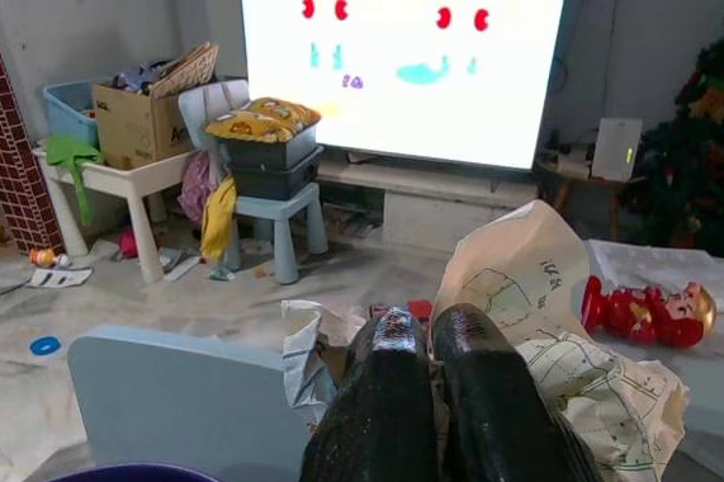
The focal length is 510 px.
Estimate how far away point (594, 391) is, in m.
0.082
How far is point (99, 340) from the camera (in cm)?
50.4
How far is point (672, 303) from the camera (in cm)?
77.6
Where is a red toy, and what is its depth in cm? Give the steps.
Location: (648, 316)
Endpoints: (647, 342), (650, 286)
Size in the image = sqrt((650 - 647)**2 + (342 - 286)**2) = 56 px
Physical size ~ 8.9 cm
Distance = focal length * physical size / size in the image = 510 * 8.9 / 56 = 81.1 cm
